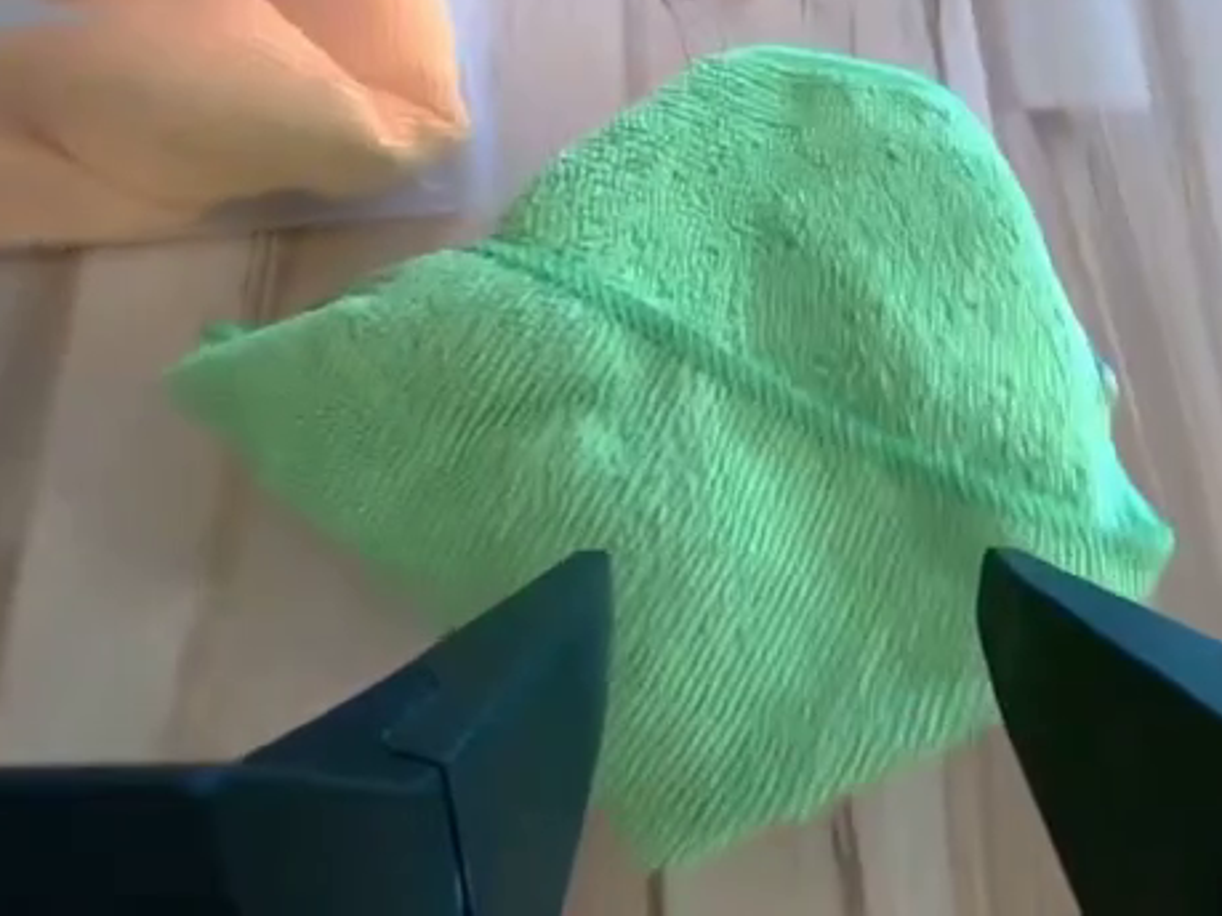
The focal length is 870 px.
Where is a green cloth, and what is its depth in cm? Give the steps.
Pixel: (749, 379)
Endpoints: (439, 621), (1052, 277)
Apparent size = √((1052 − 439)² + (621 − 277)²) = 703 px
Real size ≈ 12.9 cm
Distance = focal length × real size / apparent size = 870 × 12.9 / 703 = 16.0 cm
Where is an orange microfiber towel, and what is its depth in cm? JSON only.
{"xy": [235, 78], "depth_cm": 16.0}
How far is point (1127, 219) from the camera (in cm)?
21.5
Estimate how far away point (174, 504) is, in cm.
18.4
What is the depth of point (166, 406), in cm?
19.1
